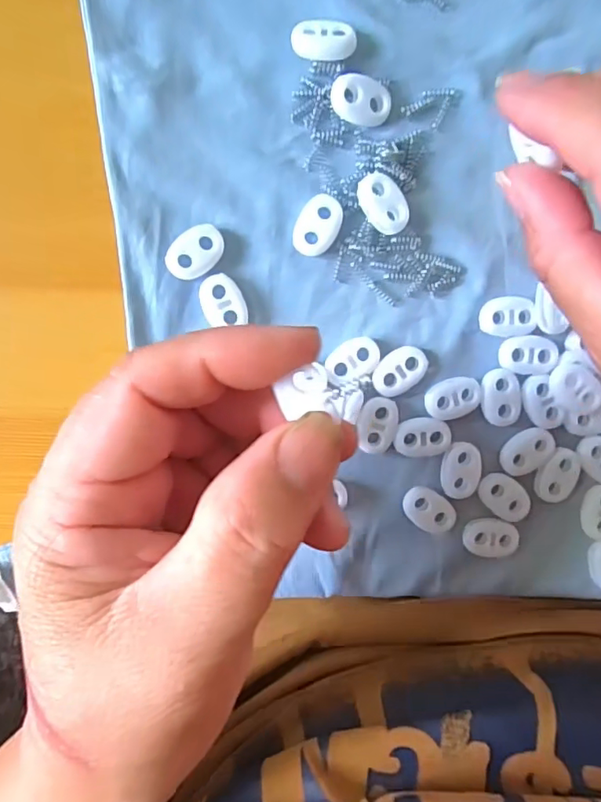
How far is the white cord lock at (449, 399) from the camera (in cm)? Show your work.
Edge pixels: (424, 399), (481, 399)
Real size ≈ 2.2 cm
Size in the image = 481 − 424 = 57 px
Focal length ≈ 550 px
Depth = focal length × real size ÷ size in the image = 550 × 2.2 ÷ 57 = 21.2 cm
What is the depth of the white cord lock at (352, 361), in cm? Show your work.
Edge pixels: (325, 369), (380, 350)
Real size ≈ 2.2 cm
Size in the image = √((380 − 325)² + (369 − 350)²) = 58 px
Depth = focal length × real size ÷ size in the image = 550 × 2.2 ÷ 58 = 20.9 cm
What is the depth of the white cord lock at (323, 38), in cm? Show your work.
Edge pixels: (290, 41), (357, 41)
Real size ≈ 2.4 cm
Size in the image = 357 − 290 = 67 px
Depth = focal length × real size ÷ size in the image = 550 × 2.4 ÷ 67 = 19.7 cm
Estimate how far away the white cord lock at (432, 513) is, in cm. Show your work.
Edge pixels: (405, 494), (453, 527)
Real size ≈ 2.3 cm
Size in the image = √((453 − 405)² + (527 − 494)²) = 58 px
Depth = focal length × real size ÷ size in the image = 550 × 2.3 ÷ 58 = 21.8 cm
